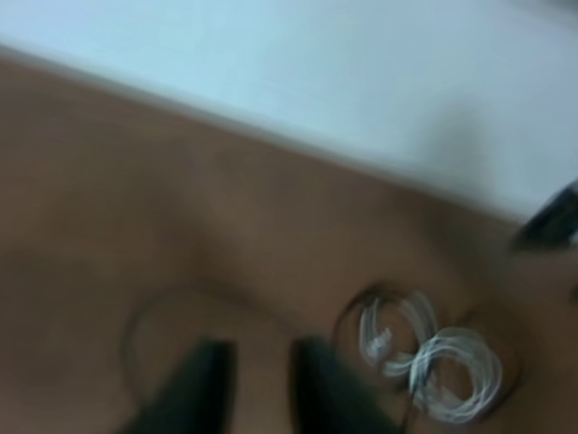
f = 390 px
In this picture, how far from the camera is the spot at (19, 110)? It's roughly 57.6 cm from the lens.
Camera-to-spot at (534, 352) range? Maybe 68.7 cm.
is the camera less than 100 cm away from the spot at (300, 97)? yes
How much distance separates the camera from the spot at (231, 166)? Its depth is about 67.0 cm.
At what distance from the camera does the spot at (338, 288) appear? Its depth is about 61.3 cm.
